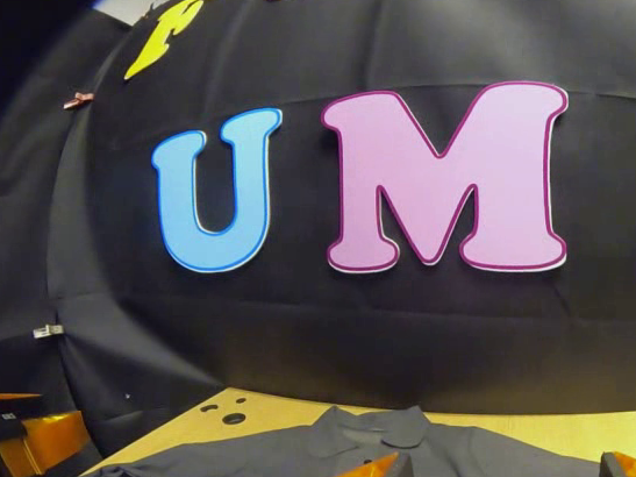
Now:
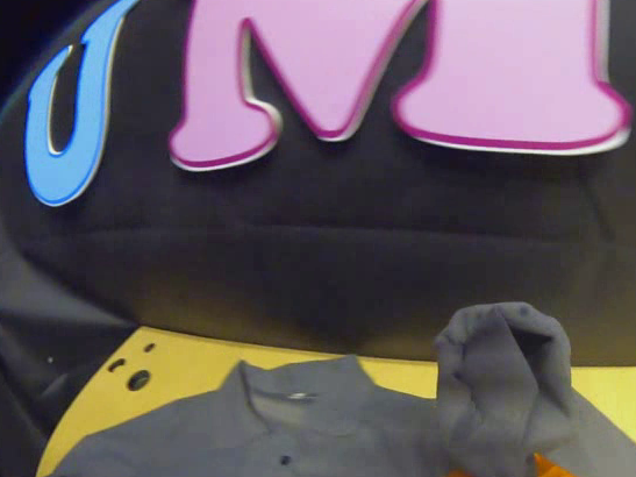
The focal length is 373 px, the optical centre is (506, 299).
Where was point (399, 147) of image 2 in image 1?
[460, 268]
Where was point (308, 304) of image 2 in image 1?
[392, 363]
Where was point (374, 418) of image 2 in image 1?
[432, 439]
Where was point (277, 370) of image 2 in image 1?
[362, 415]
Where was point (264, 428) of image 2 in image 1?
[352, 445]
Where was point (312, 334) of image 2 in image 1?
[383, 395]
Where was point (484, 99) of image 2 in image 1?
[501, 245]
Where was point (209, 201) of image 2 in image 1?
[346, 291]
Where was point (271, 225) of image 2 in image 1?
[381, 309]
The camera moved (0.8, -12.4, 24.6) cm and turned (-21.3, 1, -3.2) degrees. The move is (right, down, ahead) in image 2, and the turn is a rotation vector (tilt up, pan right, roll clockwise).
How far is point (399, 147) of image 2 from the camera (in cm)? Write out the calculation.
In image 1: (460, 268)
Lens distortion: too large to triangulate
Depth by eye ≈ 23.6 cm
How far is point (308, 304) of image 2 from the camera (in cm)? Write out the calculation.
In image 1: (392, 363)
Lens distortion: too large to triangulate
Depth by eye ≈ 37.1 cm
